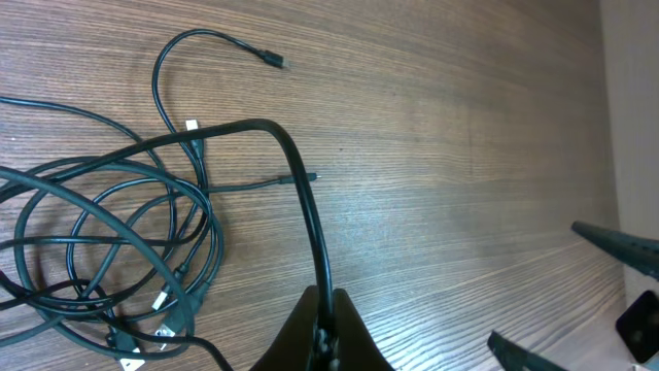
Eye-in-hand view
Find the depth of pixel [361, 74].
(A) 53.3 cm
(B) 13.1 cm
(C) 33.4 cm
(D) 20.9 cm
C
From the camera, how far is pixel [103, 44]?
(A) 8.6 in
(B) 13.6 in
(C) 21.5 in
A
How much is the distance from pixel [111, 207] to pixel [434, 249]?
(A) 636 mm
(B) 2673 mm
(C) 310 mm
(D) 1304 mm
C
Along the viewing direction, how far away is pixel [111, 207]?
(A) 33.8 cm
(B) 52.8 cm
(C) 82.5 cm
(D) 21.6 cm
D
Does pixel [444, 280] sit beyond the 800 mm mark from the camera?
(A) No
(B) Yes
A
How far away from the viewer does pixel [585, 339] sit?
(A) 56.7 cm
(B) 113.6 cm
A
